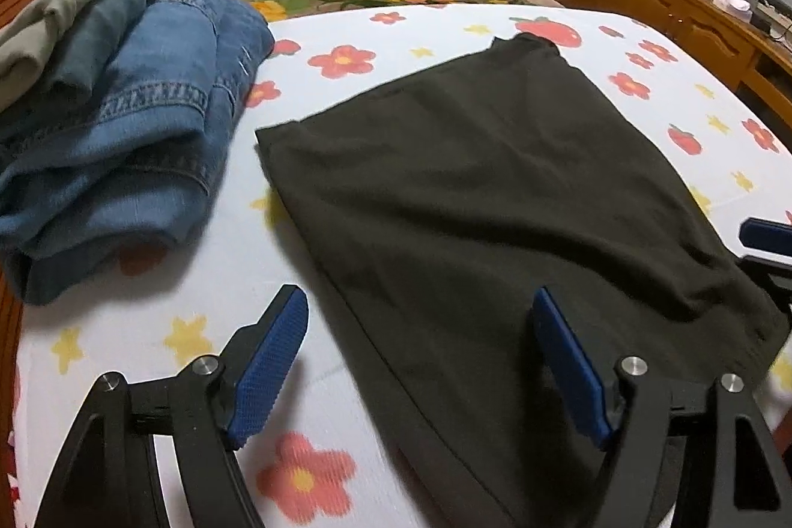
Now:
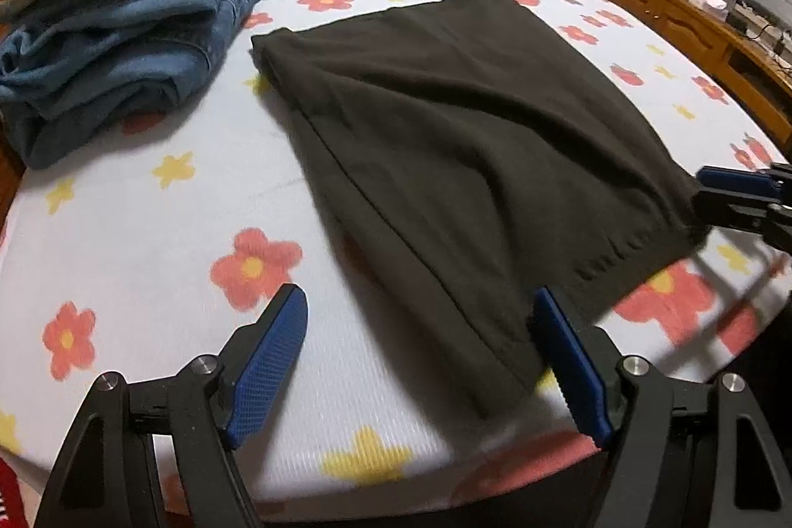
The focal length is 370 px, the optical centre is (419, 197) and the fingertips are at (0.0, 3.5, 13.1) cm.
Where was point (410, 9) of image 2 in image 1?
[442, 71]
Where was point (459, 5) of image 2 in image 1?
[500, 65]
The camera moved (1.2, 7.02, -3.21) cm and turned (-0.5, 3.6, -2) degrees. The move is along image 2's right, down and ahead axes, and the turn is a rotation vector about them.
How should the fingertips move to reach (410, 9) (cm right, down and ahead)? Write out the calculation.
Same point in image 1: (442, 71)
Lens distortion: too large to triangulate
Estimated depth ~ 27.6 cm
Right of the camera ~ -0.8 cm
Down from the camera ~ -15.5 cm
Offset = (right, down, depth) - fingertips = (-0.8, -15.5, 27.6) - (0.0, 3.5, 13.1) = (-0.8, -19.0, 14.5) cm
Is that point where the fingertips would close? no
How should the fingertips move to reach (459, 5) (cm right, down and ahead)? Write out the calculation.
Same point in image 1: (500, 65)
Lens distortion: too large to triangulate
Estimated depth ~ 28.5 cm
Right of the camera ~ 3.4 cm
Down from the camera ~ -16.4 cm
Offset = (right, down, depth) - fingertips = (3.4, -16.4, 28.5) - (0.0, 3.5, 13.1) = (3.4, -19.9, 15.4) cm
Is that point where the fingertips would close? no
